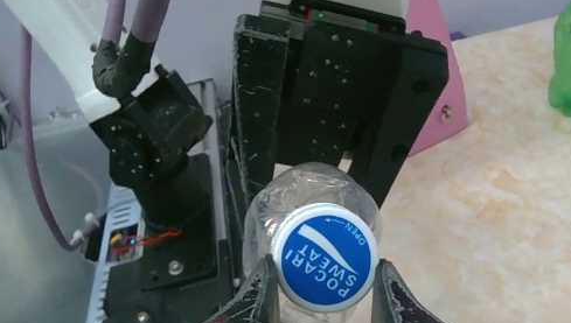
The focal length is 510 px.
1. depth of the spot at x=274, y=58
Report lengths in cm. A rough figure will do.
Maybe 20 centimeters.
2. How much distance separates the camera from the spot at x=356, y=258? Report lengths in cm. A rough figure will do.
About 14 centimeters from the camera.
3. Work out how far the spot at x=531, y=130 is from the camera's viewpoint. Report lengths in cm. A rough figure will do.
It's 54 centimeters away.
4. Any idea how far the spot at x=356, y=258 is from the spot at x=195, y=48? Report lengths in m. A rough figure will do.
0.68 meters
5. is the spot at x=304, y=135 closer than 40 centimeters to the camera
Yes.
